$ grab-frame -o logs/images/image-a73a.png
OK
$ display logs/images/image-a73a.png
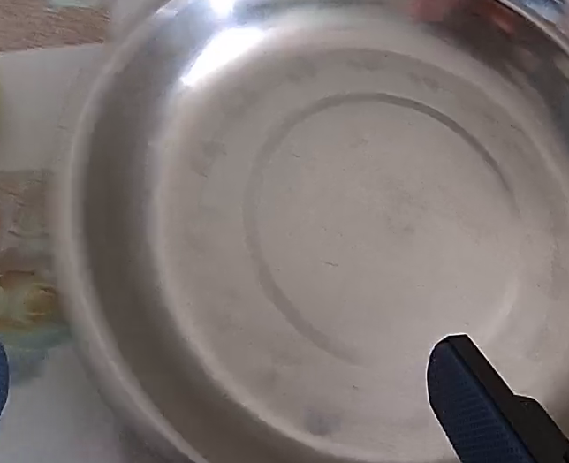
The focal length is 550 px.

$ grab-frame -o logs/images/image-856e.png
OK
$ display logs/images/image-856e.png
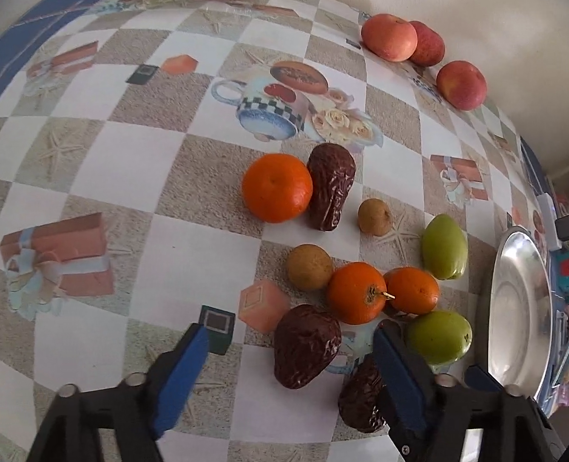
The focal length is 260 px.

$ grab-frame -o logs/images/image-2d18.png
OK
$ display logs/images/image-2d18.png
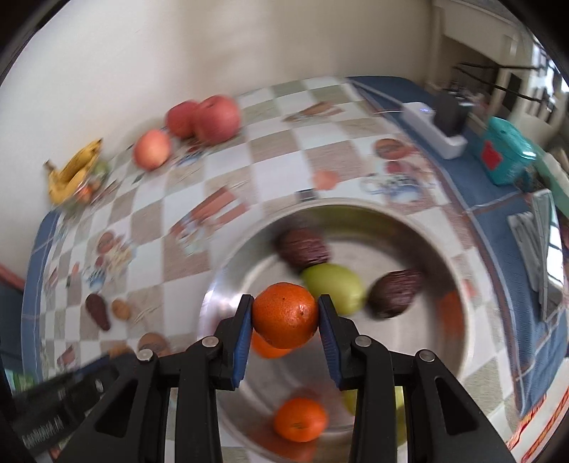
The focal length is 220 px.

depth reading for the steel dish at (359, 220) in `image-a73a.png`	20 centimeters
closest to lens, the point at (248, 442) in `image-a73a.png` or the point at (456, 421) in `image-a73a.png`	The point at (456, 421) in `image-a73a.png`
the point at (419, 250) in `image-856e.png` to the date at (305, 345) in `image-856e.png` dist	13 centimeters
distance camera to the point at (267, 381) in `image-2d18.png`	16 centimeters
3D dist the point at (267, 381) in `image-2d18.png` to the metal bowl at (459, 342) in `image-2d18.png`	17 centimeters
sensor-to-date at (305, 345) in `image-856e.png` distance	12 centimeters
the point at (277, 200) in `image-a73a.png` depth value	20 centimeters
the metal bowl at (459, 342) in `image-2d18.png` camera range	12 centimeters
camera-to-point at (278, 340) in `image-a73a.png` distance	18 centimeters
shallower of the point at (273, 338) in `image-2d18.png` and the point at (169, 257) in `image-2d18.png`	The point at (273, 338) in `image-2d18.png`
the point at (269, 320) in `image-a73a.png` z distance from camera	18 centimeters
